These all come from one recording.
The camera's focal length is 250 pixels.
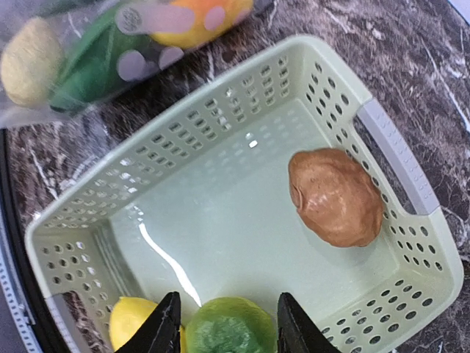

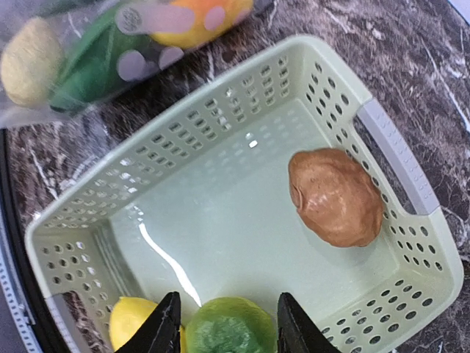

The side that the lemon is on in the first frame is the left.
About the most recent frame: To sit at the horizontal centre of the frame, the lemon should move right.
